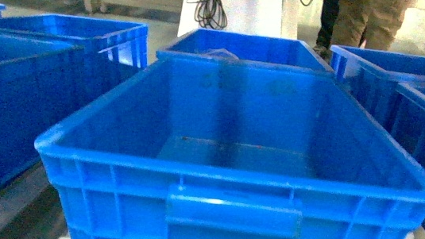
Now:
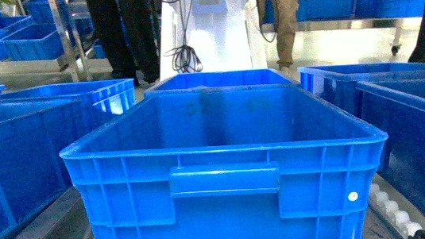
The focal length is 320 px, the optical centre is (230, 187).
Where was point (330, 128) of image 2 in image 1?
[363, 145]
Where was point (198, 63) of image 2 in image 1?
[223, 17]
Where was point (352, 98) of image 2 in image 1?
[388, 99]
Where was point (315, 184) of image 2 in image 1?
[340, 231]
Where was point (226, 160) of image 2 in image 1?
[239, 189]
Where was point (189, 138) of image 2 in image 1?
[199, 112]
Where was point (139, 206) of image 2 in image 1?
[126, 218]
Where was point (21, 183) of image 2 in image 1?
[3, 140]
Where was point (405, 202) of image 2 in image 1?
[422, 232]
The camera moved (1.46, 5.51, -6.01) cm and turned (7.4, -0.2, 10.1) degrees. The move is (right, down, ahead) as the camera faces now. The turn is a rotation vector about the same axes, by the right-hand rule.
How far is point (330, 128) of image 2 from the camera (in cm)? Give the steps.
Match in image 1: (363, 145)
Lens distortion: small
Without the rotation = (363, 145) rotated by (-7.4, 0.2, -10.1) degrees = (357, 164)
Disparity in y = 164 - 128 = 36 px
Pixels from centre = 164 - 187 = -23 px
Depth = (focal length × move down - pixels from centre × move ahead) / disparity = (320 × 5.51 - (-23) × (-6.01)) / 36 = (1763.2 - 138.23) / 36 = 1624.97 / 36 = 45.1 cm
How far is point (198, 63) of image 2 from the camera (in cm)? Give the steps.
Match in image 1: (223, 17)
Lens distortion: small
Without the rotation = (223, 17) rotated by (-7.4, 0.2, -10.1) degrees = (200, 70)
Disparity in y = 70 - 63 = 7 px, too small to triangulate
Estimated depth ≈ 139.8 cm
